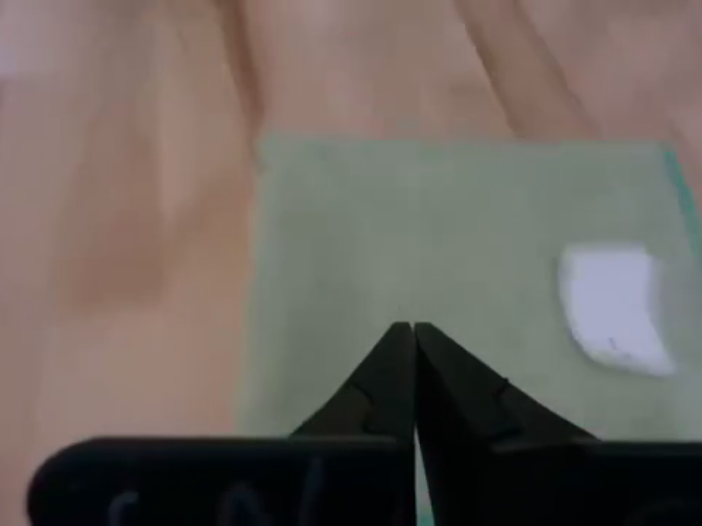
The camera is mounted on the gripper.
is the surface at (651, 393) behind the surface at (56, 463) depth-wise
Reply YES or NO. YES
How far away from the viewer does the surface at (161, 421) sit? ~0.175m
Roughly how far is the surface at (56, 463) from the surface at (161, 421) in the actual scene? ~0.154m
